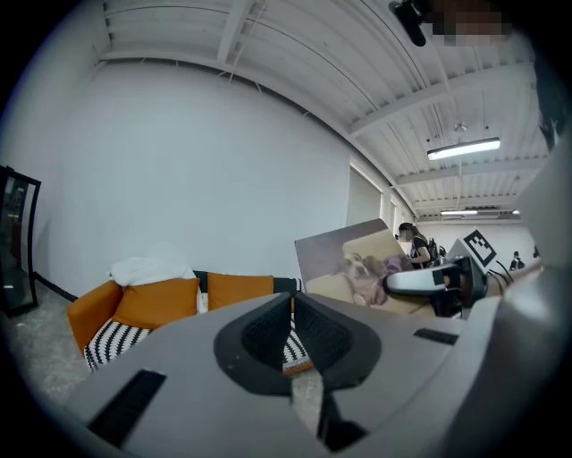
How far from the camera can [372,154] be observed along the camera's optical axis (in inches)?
80.05

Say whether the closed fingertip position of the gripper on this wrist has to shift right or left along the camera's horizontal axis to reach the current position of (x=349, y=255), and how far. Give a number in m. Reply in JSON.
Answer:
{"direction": "right", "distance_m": 0.083}

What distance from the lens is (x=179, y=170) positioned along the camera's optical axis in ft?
2.885

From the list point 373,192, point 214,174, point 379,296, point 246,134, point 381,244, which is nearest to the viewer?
point 379,296

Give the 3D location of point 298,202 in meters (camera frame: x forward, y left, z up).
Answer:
(1.438, -0.122, 0.280)

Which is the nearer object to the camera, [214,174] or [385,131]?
[214,174]

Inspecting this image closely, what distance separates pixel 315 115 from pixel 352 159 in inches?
36.94

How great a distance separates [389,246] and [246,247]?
112.0 cm

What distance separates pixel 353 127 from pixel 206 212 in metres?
2.227

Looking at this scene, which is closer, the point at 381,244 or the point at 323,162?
the point at 381,244

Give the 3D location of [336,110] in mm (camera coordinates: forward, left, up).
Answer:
(1466, -680, 1648)

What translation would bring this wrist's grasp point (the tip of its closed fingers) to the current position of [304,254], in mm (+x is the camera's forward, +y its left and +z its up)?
(99, -18, 13)

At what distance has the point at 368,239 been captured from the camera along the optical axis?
0.632 feet

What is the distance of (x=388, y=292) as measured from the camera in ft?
0.467

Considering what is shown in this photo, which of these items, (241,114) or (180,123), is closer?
(180,123)

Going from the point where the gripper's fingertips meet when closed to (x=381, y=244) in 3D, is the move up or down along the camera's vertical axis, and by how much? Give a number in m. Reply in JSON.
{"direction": "up", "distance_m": 0.029}

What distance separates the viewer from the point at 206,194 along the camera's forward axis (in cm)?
99.6

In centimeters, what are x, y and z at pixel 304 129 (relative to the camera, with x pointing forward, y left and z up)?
(150.4, -21.4, 128.0)

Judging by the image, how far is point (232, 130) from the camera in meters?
1.086

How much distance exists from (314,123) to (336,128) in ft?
1.073

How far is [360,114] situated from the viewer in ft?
4.724

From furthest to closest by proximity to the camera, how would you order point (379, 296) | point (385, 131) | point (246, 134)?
point (385, 131) > point (246, 134) > point (379, 296)

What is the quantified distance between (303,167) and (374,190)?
206.3 cm

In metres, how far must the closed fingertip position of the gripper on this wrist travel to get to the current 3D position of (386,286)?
0.129

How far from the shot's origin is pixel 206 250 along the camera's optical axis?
0.995 metres

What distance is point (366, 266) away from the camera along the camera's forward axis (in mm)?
172

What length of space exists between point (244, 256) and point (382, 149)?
109.13 inches
